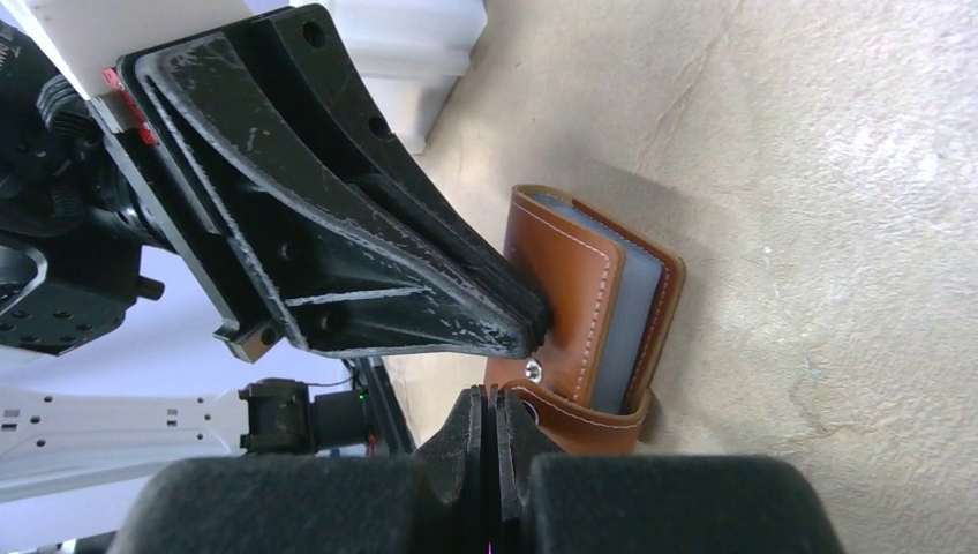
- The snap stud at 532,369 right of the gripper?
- Yes.
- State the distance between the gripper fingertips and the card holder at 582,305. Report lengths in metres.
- Distance is 0.034m.
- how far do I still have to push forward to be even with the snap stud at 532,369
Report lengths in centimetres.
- 0.8cm.
